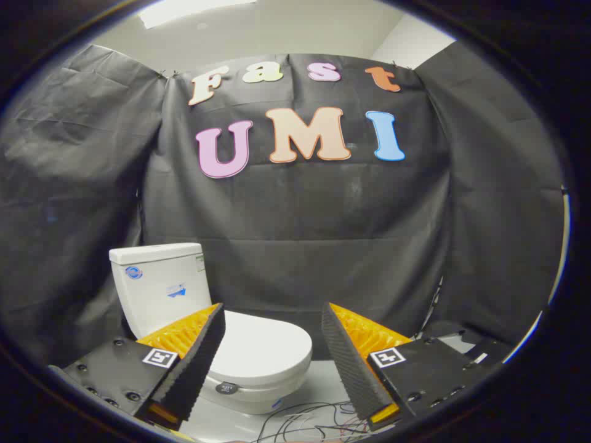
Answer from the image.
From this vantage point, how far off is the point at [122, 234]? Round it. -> 67 cm
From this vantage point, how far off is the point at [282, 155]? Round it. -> 82 cm
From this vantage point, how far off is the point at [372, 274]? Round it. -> 84 cm
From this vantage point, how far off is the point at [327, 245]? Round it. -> 85 cm
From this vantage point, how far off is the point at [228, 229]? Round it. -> 86 cm
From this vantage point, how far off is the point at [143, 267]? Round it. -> 45 cm
